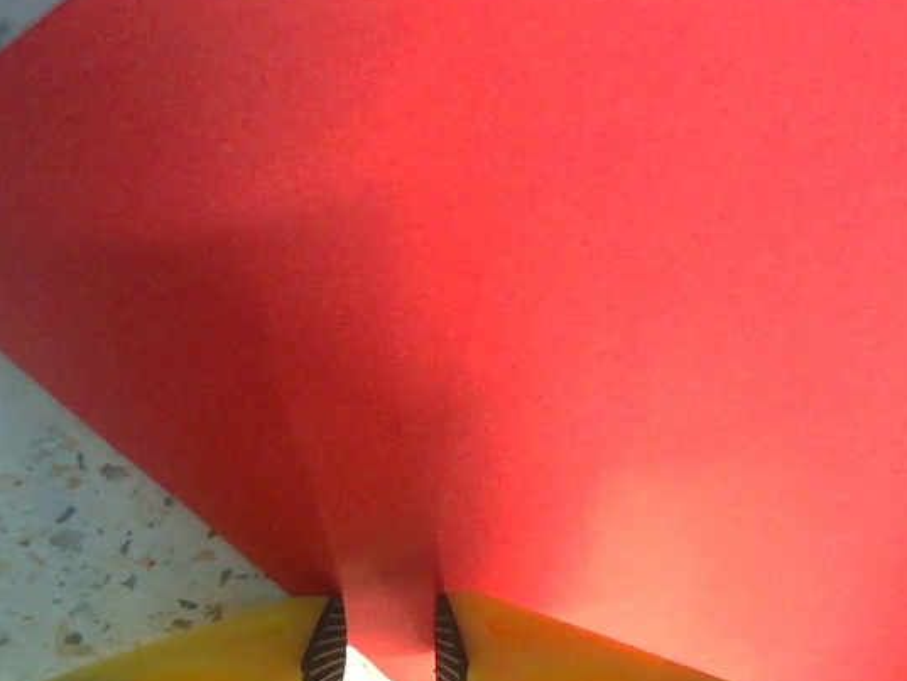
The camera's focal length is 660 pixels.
lateral correction for the red paper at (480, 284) ... Right
Hand cam up/down from the tool axis for the red paper ... Up
TCP advance needed to reach the red paper ... 0.7 cm
